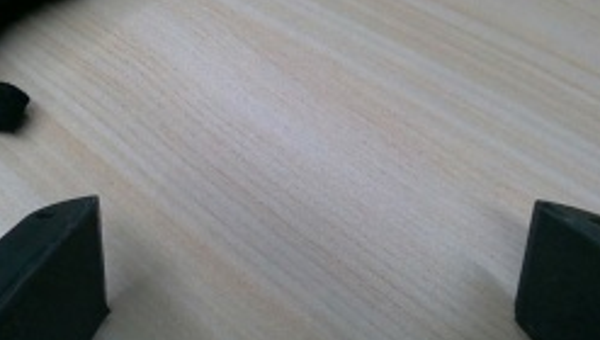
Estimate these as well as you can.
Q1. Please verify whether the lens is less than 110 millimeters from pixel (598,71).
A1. Nope.

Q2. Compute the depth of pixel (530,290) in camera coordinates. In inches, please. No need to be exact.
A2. 4 inches.

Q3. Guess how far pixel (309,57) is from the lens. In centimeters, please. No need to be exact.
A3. 14 centimeters.

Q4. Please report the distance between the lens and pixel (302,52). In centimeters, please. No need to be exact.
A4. 14 centimeters.

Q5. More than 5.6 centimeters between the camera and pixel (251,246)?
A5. Yep.

